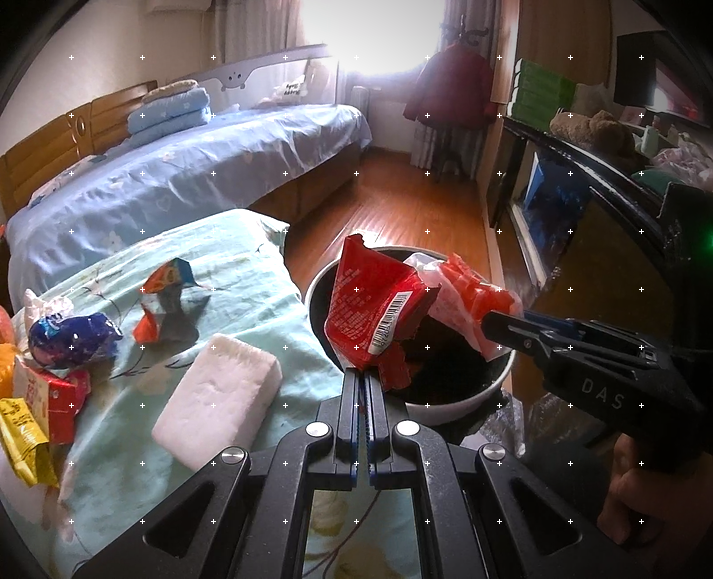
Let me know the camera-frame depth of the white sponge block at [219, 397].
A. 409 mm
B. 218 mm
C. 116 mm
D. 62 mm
C
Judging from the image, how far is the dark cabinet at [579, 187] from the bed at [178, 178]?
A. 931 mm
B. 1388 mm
A
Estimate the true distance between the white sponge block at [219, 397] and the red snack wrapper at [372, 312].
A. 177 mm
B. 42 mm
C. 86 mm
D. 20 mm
C
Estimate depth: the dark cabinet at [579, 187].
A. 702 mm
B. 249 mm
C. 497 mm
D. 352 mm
C
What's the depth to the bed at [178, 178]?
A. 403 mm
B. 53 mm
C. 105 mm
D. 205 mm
A
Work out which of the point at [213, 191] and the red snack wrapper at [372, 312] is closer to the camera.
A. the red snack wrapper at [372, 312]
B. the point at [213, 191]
A
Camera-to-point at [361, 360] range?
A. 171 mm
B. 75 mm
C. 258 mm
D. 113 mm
D
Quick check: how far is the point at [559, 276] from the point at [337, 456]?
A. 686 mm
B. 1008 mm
A
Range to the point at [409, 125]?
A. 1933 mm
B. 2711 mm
A
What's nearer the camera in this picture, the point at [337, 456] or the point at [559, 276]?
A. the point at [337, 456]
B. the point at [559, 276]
A
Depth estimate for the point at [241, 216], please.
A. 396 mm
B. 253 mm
B
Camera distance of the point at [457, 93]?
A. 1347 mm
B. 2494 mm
A
